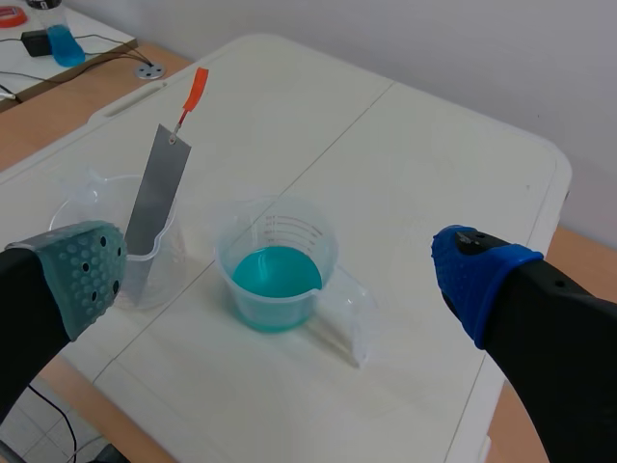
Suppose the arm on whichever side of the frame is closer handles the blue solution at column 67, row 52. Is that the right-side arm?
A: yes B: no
B
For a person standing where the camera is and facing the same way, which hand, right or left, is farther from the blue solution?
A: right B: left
A
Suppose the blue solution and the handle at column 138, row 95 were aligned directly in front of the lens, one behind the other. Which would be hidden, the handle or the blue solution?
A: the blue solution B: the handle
A
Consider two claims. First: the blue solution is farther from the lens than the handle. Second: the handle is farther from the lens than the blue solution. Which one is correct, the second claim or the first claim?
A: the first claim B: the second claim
A
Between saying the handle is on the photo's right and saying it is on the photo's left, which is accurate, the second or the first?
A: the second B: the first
A
